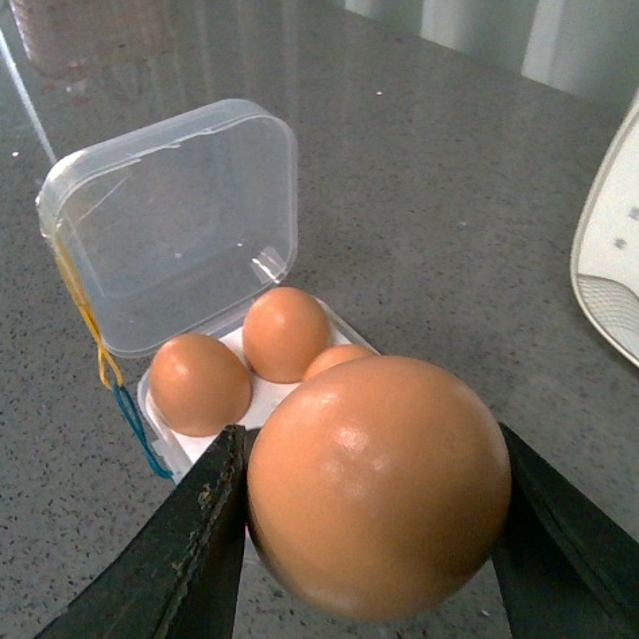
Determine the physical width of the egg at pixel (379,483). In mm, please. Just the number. 42
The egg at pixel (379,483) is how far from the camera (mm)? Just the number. 74
